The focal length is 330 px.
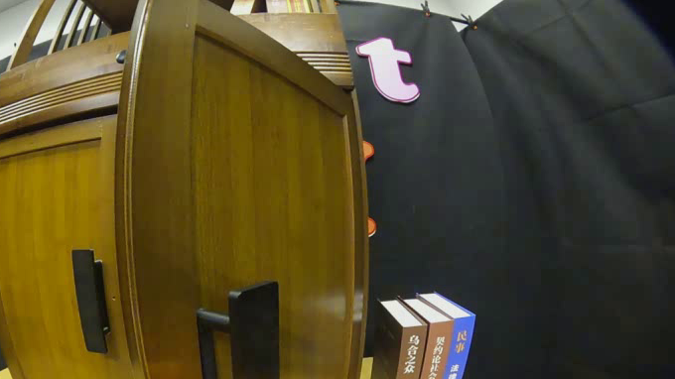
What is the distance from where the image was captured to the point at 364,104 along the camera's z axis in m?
1.050

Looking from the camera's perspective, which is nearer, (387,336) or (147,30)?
(147,30)

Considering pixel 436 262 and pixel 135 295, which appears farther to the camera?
pixel 436 262

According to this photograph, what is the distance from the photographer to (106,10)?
0.653 meters

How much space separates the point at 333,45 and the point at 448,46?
1.021 m

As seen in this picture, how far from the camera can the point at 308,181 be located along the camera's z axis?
0.288 metres

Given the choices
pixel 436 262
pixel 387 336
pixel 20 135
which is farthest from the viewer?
pixel 436 262

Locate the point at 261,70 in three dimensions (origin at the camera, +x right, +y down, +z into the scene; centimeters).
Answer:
(-5.4, -11.0, 23.7)

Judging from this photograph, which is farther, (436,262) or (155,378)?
(436,262)

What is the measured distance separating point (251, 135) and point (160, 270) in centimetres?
12.4

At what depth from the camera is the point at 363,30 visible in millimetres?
1124

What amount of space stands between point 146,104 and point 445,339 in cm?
51.1

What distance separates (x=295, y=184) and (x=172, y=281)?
15.0 cm

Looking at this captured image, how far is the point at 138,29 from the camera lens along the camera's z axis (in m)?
0.133

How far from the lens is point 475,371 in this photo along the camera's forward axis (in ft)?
2.934

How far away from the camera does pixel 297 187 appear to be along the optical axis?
26.8cm

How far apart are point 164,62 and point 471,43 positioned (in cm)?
144.1

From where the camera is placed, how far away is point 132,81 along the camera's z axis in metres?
0.129

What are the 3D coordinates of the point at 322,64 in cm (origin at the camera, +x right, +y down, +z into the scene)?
(-0.9, -18.7, 39.5)

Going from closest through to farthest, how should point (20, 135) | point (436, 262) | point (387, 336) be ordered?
1. point (20, 135)
2. point (387, 336)
3. point (436, 262)

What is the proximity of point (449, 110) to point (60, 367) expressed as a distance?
1310 mm

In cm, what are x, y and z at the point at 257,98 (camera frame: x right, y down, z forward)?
(-5.6, -7.9, 22.8)

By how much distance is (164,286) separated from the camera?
0.130m
